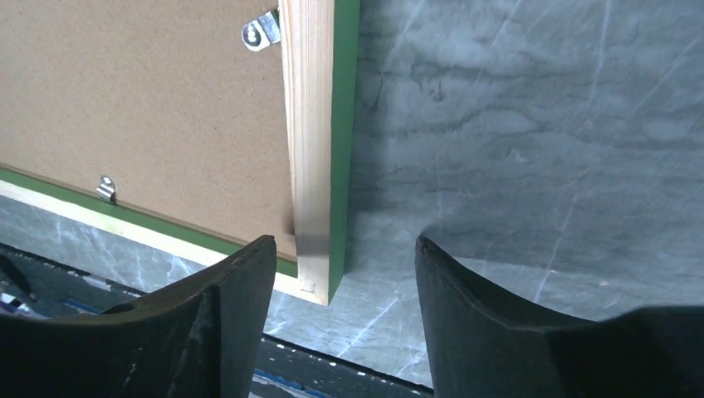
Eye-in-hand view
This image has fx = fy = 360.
Okay, the point at (x=551, y=46) versus the point at (x=166, y=148): which one's closer to the camera? The point at (x=551, y=46).
Report the depth value at the point at (x=645, y=189). Answer in m. No need to be exact. Roughly 0.11 metres.
Can you tell me which is farther away, the point at (x=121, y=317) or the point at (x=302, y=91)? The point at (x=302, y=91).
Give the depth of the point at (x=64, y=18) relative to the camera. Answer in m. No need to be exact. Roughly 0.13 metres.
Give the depth of the point at (x=204, y=36) relative to the camera. Answer in m. No need to be exact. Roughly 0.12 metres.
